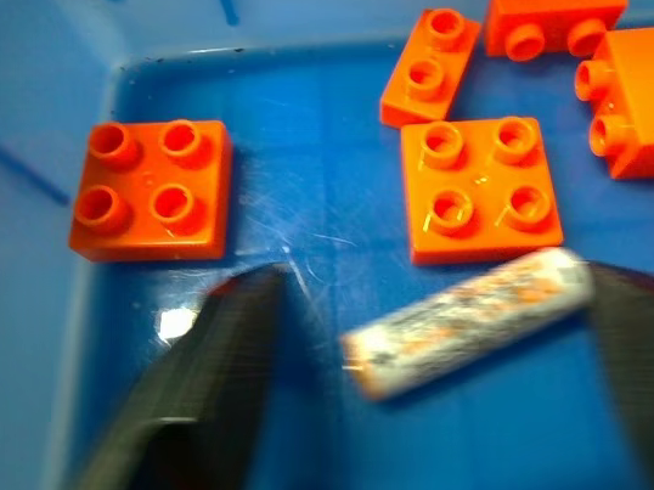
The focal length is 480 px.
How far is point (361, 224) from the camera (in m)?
0.115
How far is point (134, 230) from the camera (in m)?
0.103
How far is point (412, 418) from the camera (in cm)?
9.8
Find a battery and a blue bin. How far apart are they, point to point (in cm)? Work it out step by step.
Battery: pixel (466, 321), depth ≈ 9.5 cm
Blue bin: pixel (46, 321), depth ≈ 9.8 cm
Offset across the image ≈ 8.6 cm
Depth offset = 9.8 - 9.5 = 0.3 cm
Distance = sqrt(offset across the image^2 + depth offset^2) = sqrt(8.6^2 + 0.3^2) = 8.6 cm
